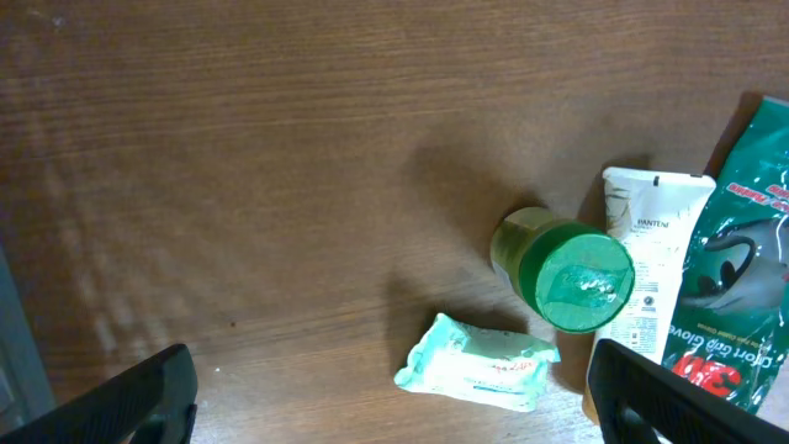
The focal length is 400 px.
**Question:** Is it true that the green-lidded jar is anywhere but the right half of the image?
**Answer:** no

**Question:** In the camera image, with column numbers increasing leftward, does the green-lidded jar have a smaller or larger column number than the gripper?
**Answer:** smaller

